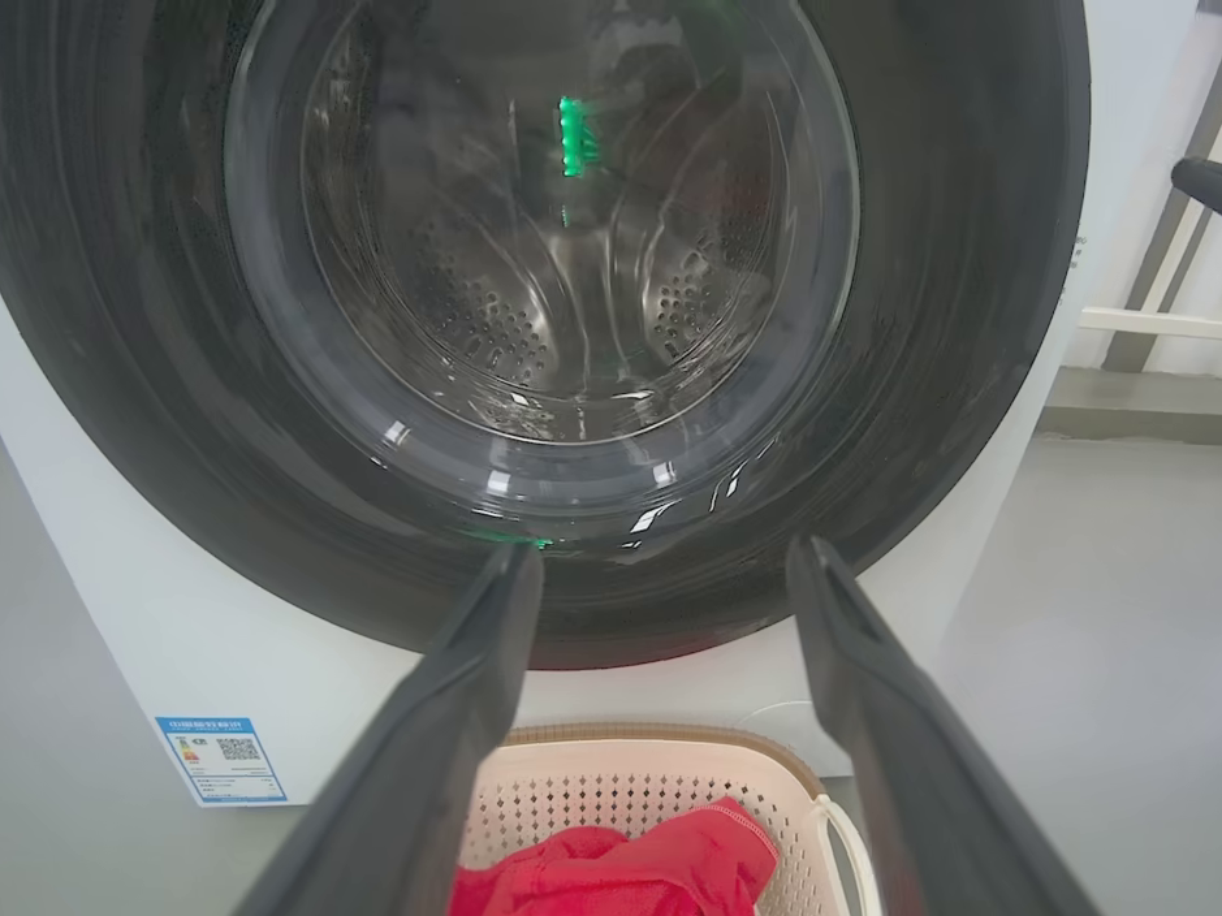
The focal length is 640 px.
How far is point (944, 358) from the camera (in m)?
0.311
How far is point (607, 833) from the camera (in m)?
0.463
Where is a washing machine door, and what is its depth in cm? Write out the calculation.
Position in the image: (937, 327)
Endpoints: (20, 335), (1044, 335)
Size in pixels = 1044 - 20 = 1024 px
True size ≈ 46.5 cm
Distance = focal length × true size / size in pixels = 640 × 46.5 / 1024 = 29.1 cm
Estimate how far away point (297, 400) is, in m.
0.329
